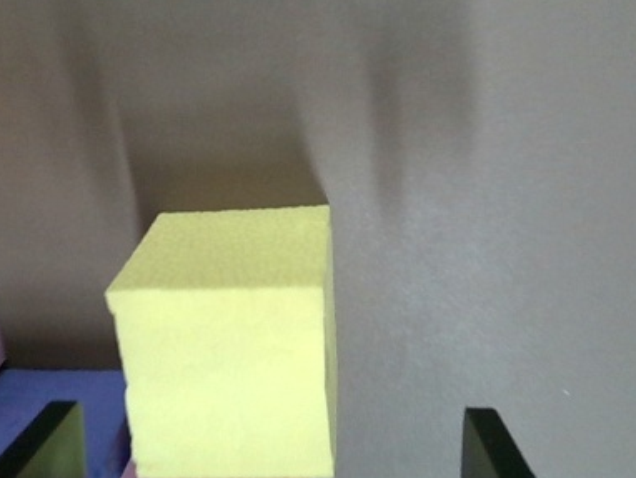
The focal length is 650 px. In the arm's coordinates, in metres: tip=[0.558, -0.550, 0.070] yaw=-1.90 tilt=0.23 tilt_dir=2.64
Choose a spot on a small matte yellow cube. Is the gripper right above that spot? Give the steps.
Small matte yellow cube: pixel (227, 345)
Spot straight below the gripper: (278, 410)
Gap right in the image ≈ -0.013 m
Gap up in the image ≈ 0.021 m
Image right, in the arm's axes = (cos(yaw), sin(yaw)) = (cos(-1.90), sin(-1.90)) = (-0.323, -0.946)
Image up, in the arm's axes = (-sin(yaw), cos(yaw)) = (0.946, -0.323)
Move = gap right × image right + gap up × image up = -0.013 × (-0.323, -0.946) + 0.021 × (0.946, -0.323) = (0.024, 0.006) m
Goal = tip + move = (0.558, -0.550) + (0.024, 0.006) = (0.582, -0.544) m
Length of the move = √(0.024² + 0.006²) = 0.025 m
Lined up (within 0.02 m)? 0.025 ≥ 0.02, so no
